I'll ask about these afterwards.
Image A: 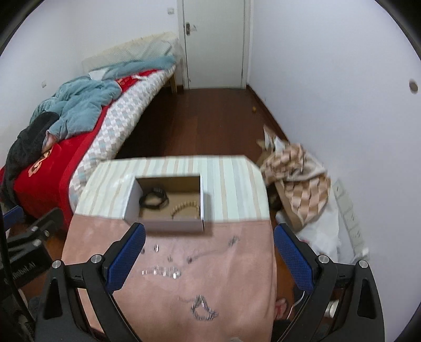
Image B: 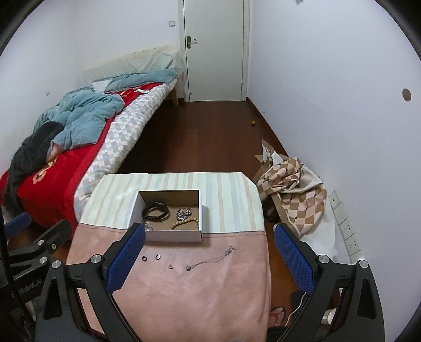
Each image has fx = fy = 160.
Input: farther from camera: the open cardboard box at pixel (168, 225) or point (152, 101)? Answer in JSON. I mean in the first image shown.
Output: {"estimate": "point (152, 101)"}
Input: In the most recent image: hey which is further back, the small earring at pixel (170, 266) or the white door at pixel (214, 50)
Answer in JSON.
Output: {"estimate": "white door"}
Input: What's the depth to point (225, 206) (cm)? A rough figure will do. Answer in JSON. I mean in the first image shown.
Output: {"estimate_cm": 41}
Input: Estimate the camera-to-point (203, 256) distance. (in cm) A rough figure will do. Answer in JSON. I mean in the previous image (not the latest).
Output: {"estimate_cm": 33}
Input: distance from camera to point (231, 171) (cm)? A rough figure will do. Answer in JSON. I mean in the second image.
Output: {"estimate_cm": 121}
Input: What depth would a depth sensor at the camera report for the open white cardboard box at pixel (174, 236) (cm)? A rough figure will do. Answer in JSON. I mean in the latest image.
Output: {"estimate_cm": 36}
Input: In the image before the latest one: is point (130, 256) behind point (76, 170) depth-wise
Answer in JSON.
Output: {"estimate": false}
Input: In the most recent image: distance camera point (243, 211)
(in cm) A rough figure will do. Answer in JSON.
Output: {"estimate_cm": 45}
